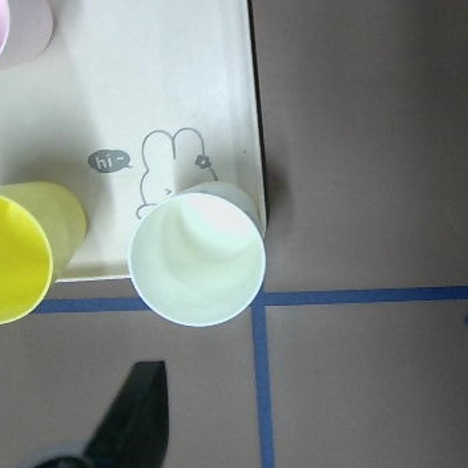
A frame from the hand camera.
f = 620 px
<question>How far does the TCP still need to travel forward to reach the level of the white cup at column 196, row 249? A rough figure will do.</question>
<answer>26 cm</answer>
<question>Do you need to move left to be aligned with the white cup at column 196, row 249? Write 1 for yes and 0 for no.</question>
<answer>1</answer>
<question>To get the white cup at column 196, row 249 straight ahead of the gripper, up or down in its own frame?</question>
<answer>down</answer>
